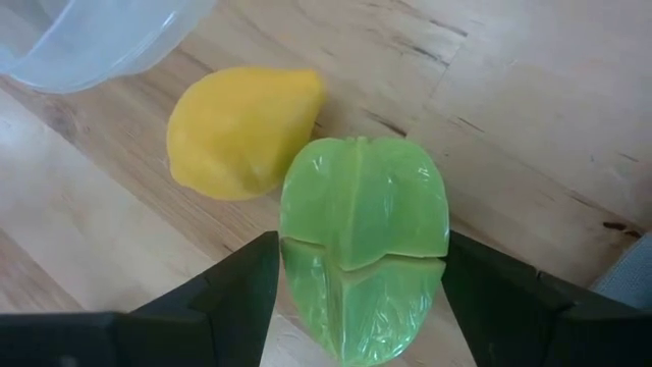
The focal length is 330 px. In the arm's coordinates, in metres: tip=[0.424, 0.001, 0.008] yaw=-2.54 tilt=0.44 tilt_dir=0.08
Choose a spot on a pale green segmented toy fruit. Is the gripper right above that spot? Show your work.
Pale green segmented toy fruit: at (363, 240)
Where the gripper would land: (359, 241)
Offset right in the image: about 0.008 m
Offset up in the image: about 0.008 m
Image right, in the arm's axes = (cos(yaw), sin(yaw)) = (cos(-2.54), sin(-2.54)) = (-0.824, -0.566)
Image up, in the arm's axes = (-sin(yaw), cos(yaw)) = (0.566, -0.824)
Move = offset right * image right + offset up * image up = 0.008 * (-0.824, -0.566) + 0.008 * (0.566, -0.824) = (-0.002, -0.011) m
Target = tip + move = (0.424, 0.001) + (-0.002, -0.011) = (0.422, -0.010) m
Length of the move = sqrt((-0.002)^2 + (-0.011)^2) = 0.011 m
Lined up (within 0.02 m)? 0.011 < 0.02, so yes
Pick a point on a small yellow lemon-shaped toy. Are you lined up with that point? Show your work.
Small yellow lemon-shaped toy: at (239, 133)
Where the gripper would land: (359, 241)
Offset right in the image: about -0.032 m
Offset up in the image: about 0.035 m
Image right, in the arm's axes = (cos(yaw), sin(yaw)) = (cos(-2.54), sin(-2.54)) = (-0.824, -0.566)
Image up, in the arm's axes = (-sin(yaw), cos(yaw)) = (0.566, -0.824)
Move = offset right * image right + offset up * image up = -0.032 * (-0.824, -0.566) + 0.035 * (0.566, -0.824) = (0.046, -0.011) m
Target = tip + move = (0.424, 0.001) + (0.046, -0.011) = (0.470, -0.010) m
Length of the move = sqrt(0.046^2 + (-0.011)^2) = 0.047 m
Lined up (within 0.02 m)? 0.047 >= 0.02, so no
